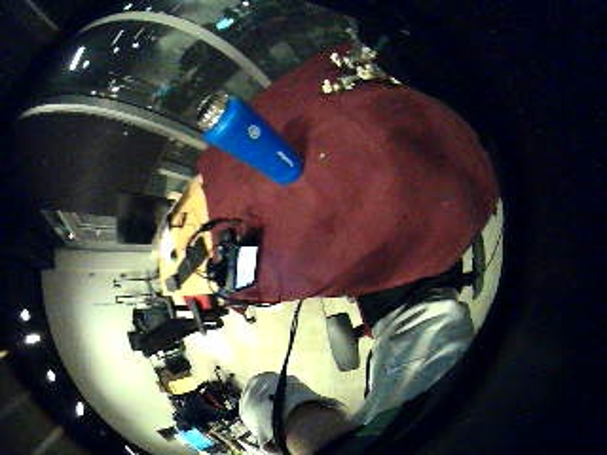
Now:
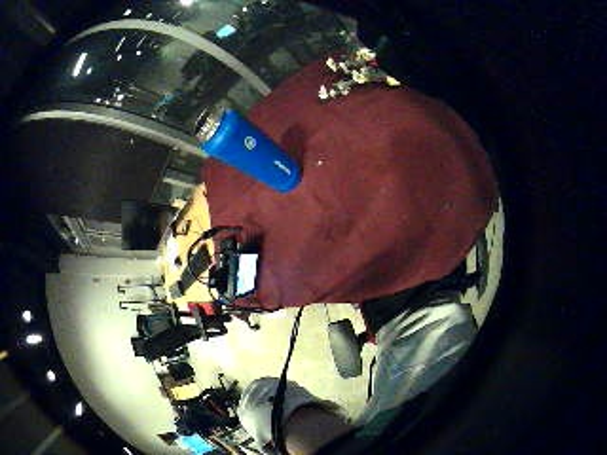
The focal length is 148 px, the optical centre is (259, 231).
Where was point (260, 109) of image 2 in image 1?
[263, 99]
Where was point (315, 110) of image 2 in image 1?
[318, 104]
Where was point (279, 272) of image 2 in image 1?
[279, 265]
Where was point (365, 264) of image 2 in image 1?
[364, 257]
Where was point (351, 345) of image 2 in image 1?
[349, 339]
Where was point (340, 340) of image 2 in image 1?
[338, 333]
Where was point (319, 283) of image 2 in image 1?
[318, 276]
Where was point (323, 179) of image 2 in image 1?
[324, 172]
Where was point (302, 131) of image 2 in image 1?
[304, 124]
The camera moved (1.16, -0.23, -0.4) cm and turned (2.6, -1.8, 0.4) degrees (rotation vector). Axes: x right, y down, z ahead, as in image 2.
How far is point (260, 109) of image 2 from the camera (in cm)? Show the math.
Same point in image 1: (263, 99)
Lens distortion: too large to triangulate
Depth: about 48.5 cm
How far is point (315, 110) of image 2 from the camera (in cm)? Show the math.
Same point in image 1: (318, 104)
Lens distortion: too large to triangulate
Depth: about 34.5 cm
